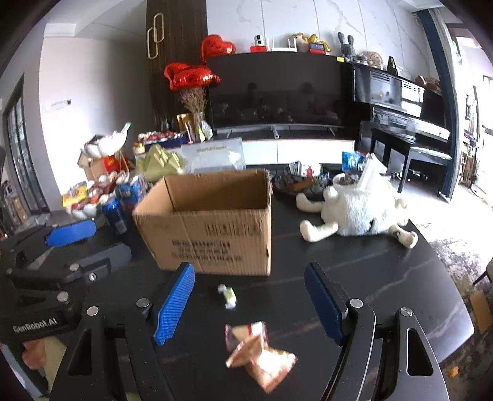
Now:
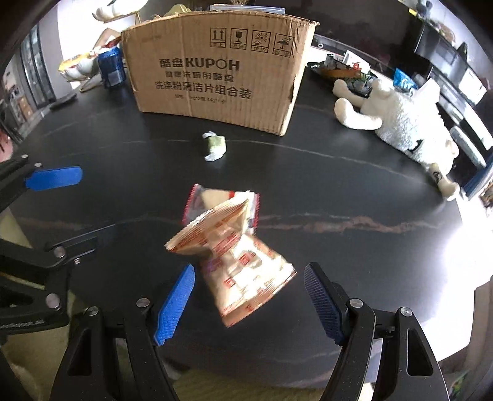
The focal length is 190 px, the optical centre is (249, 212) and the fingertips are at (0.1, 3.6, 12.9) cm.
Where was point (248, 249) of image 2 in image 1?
[267, 354]
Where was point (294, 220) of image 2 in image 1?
[289, 329]
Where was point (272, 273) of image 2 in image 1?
[283, 362]
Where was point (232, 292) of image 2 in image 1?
[265, 377]
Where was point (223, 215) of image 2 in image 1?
[250, 342]
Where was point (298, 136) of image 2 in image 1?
[278, 266]
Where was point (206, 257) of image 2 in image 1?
[248, 364]
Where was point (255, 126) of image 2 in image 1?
[249, 274]
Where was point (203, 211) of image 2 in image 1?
[238, 342]
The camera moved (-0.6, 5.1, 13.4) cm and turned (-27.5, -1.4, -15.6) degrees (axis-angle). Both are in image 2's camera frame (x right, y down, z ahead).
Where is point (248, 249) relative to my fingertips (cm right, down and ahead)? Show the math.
In image 1: (267, 354)
Lens distortion: too large to triangulate
Depth ≈ 12.0 cm
Right of the camera = (x - centre x) * depth / focal length = (248 - 249) * 12.0 / 190 = -0.1 cm
Down from the camera = (y - centre y) * depth / focal length = (249 - 212) * 12.0 / 190 = 2.3 cm
From the fingertips = (right, down, depth) - fingertips = (-0.1, 2.3, 12.0) - (0.1, 3.6, 12.9) = (-0.2, -1.3, -0.9) cm
Between the fingers? maybe
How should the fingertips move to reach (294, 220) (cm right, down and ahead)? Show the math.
In image 1: (289, 329)
Lens distortion: noticeable, but triangulation still works here
Without the rotation = (289, 329) rotated by (27.5, 1.4, 15.6) degrees = (271, 233)
Shift in x = 271 - 294 = -23 px
Pixels from centre = 271 - 249 = 22 px
Depth = (focal length * move right - pixels from centre * move ahead) / shift = (190 * (-0.6) - 22 * 13.4) / (-23) = (-114 - 294.8) / (-23) = -408.8 / (-23) = 17.8 cm
Right of the camera = (x - centre x) * depth / focal length = (294 - 249) * 17.8 / 190 = 4.2 cm
Down from the camera = (y - centre y) * depth / focal length = (220 - 212) * 17.8 / 190 = 0.7 cm
From the fingertips = (right, down, depth) - fingertips = (4.2, 0.7, 17.8) - (0.1, 3.6, 12.9) = (4.1, -2.9, 4.9) cm
Between the fingers? no
